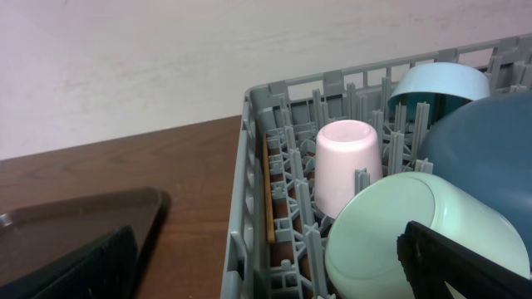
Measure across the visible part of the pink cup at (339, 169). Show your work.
True size ~ 6.2 cm
Opposite edges: (315, 168), (382, 171)
Apparent size = sqrt((382 - 315)**2 + (171 - 168)**2) = 67 px
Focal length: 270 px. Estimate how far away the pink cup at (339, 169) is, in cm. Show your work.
Distance = focal length * true size / apparent size = 270 * 6.2 / 67 = 25.0 cm
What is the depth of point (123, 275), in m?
0.087
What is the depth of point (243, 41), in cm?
52.5
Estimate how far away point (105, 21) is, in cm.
51.0
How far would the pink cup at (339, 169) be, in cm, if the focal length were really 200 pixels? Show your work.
Distance = focal length * true size / apparent size = 200 * 6.2 / 67 = 18.5 cm
